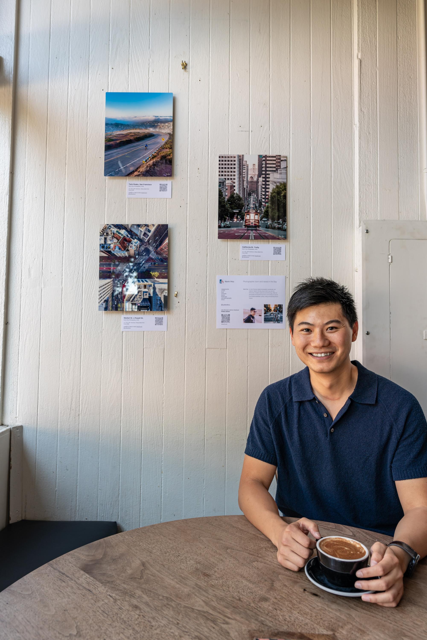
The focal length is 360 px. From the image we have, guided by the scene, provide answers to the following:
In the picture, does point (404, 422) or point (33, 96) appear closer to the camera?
point (404, 422)

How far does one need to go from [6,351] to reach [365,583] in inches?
70.1

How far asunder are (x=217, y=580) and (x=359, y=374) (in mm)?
770

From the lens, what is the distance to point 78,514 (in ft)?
5.75

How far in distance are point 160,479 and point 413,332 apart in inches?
55.8

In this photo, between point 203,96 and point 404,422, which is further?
point 203,96

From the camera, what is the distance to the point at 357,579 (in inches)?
26.3

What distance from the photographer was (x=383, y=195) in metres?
1.82

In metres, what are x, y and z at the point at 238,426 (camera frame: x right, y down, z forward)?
(0.12, 0.53, 1.77)

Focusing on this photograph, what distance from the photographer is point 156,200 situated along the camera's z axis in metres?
1.82

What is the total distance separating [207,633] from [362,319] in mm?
1450

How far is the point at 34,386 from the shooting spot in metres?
1.79

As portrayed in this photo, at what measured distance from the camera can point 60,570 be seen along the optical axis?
0.72m

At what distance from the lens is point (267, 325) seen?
1.79 m

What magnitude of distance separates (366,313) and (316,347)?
0.70 m

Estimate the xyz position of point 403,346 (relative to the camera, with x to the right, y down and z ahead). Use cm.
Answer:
(91, 13, 171)

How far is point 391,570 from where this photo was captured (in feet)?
2.19

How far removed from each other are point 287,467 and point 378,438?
11.8 inches

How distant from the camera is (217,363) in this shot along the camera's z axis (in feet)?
5.84

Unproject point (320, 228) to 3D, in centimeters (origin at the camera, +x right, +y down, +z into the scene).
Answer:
(54, -46, 181)
